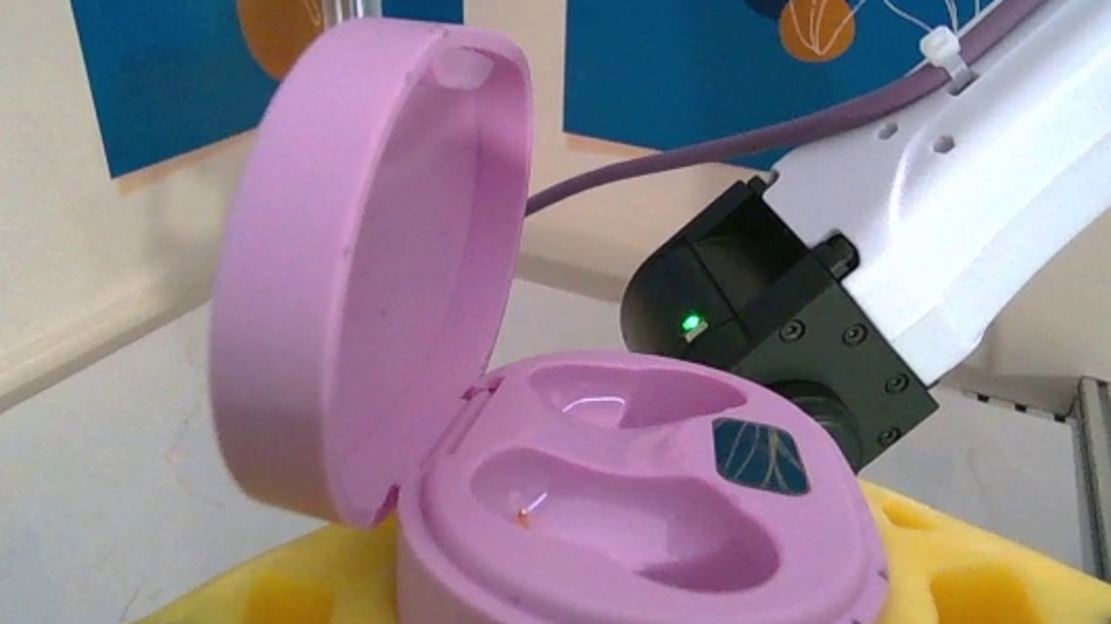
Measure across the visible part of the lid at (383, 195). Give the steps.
Actual size: about 4.0 cm
Edge pixels: (304, 513), (427, 23)
Size in pixels = sqrt((427 - 304)^2 + (513 - 23)^2) = 505 px
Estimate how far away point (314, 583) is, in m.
0.071
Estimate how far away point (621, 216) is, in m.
0.808
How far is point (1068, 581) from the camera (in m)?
0.071
